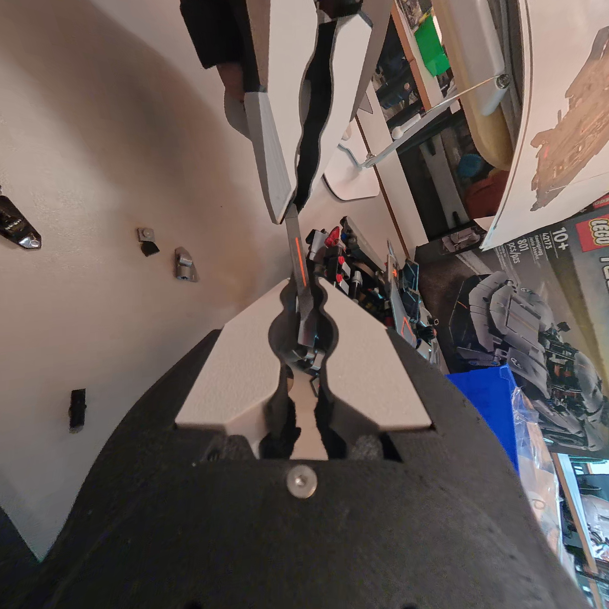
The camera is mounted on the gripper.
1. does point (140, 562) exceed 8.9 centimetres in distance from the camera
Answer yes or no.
No.
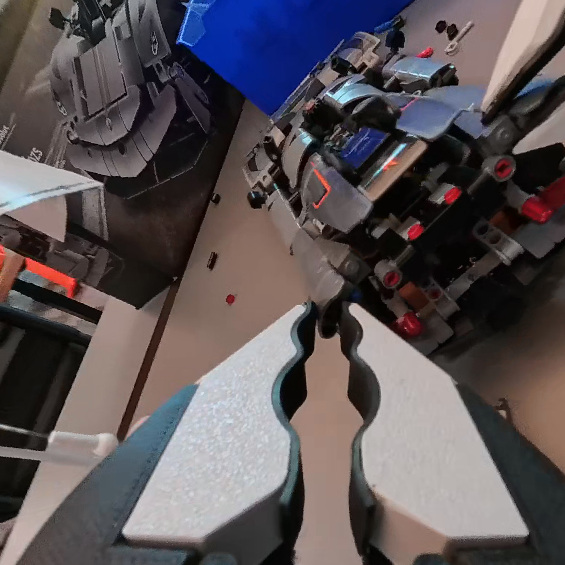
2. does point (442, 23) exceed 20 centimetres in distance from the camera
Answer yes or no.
Yes.
